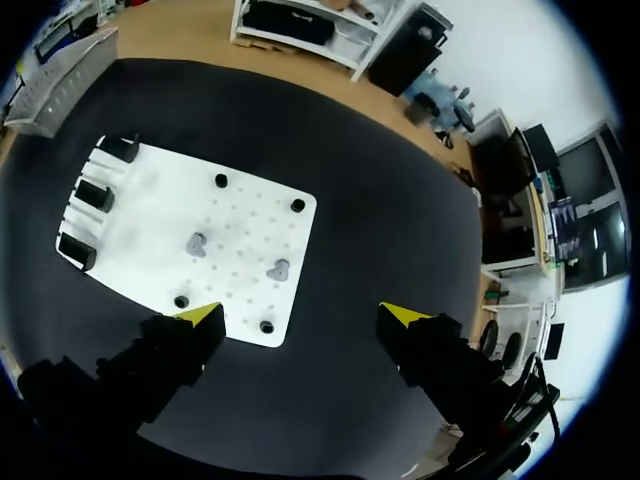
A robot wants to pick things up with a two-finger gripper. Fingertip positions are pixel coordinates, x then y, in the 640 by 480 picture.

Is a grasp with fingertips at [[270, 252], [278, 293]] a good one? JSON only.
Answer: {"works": true}

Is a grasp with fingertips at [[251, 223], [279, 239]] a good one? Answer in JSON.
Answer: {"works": false, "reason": "misses"}

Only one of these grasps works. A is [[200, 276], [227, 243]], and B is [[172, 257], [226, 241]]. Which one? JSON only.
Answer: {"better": "B", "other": "slips"}

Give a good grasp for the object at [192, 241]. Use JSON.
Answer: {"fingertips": [[188, 267], [213, 233]]}

